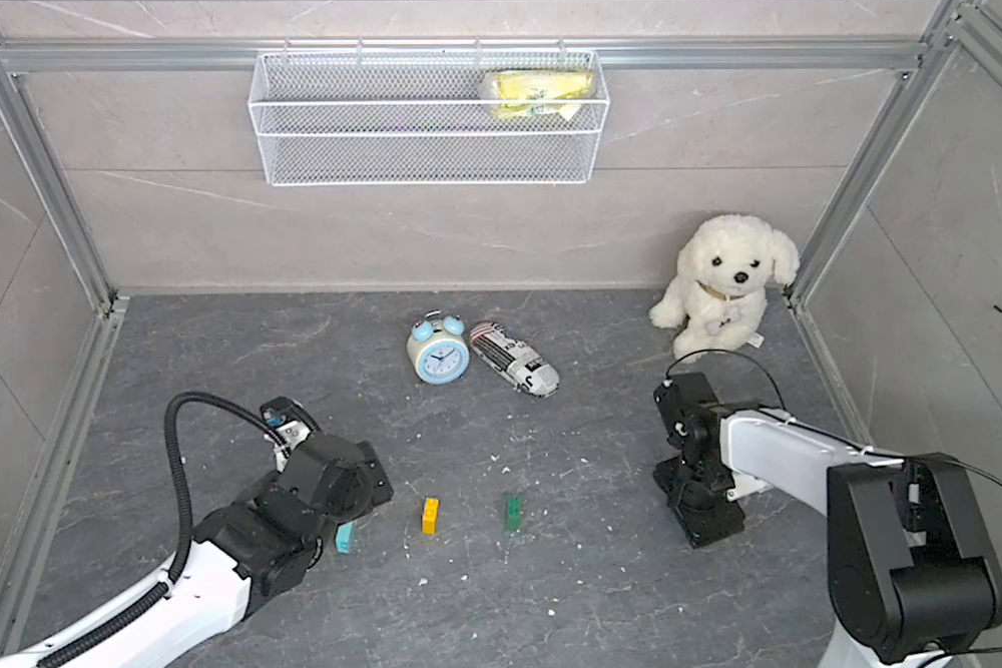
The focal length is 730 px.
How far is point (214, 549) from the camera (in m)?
0.571
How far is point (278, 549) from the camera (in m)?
0.588
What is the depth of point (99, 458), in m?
1.038
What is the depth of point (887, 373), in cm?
107.4
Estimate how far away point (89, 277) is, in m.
1.218
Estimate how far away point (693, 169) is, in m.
1.091
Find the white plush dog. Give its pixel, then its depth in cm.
(717, 297), 106.3 cm
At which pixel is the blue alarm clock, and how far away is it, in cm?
(439, 351), 106.8 cm
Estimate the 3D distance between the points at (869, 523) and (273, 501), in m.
0.460
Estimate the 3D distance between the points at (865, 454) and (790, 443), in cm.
6.2
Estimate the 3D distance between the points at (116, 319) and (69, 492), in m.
0.332
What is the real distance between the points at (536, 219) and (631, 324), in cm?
23.1
